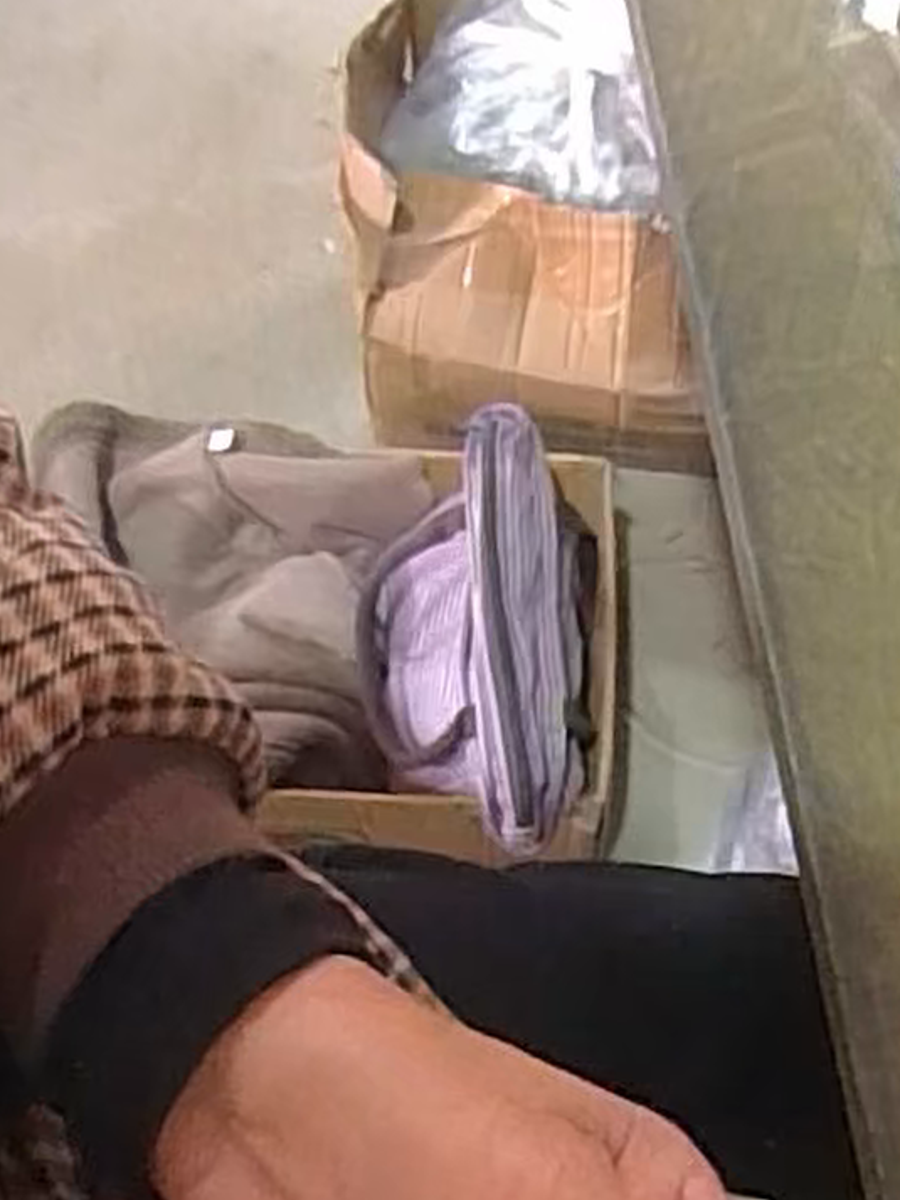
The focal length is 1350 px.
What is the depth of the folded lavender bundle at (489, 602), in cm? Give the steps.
Endpoints: (511, 405), (506, 852)
Physical span ≈ 29.6 cm
Span in pixels = √((511 − 506)² + (852 − 405)²) = 447 px
Distance from the camera = focal length × physical span / span in pixels = 1350 × 29.6 / 447 = 89.4 cm
